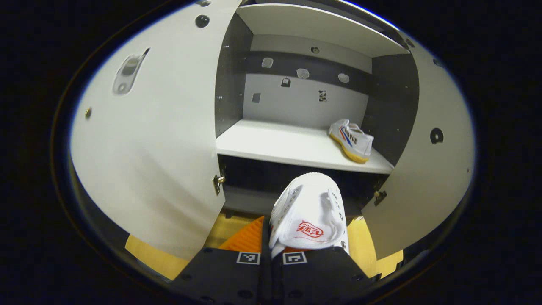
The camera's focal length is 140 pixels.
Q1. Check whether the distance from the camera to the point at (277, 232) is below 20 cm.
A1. Yes

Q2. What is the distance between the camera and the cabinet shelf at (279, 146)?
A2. 31.9 cm

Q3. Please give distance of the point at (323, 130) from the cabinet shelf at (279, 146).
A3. 26.5 cm

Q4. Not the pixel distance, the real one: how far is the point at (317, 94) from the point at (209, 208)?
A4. 53.7 cm

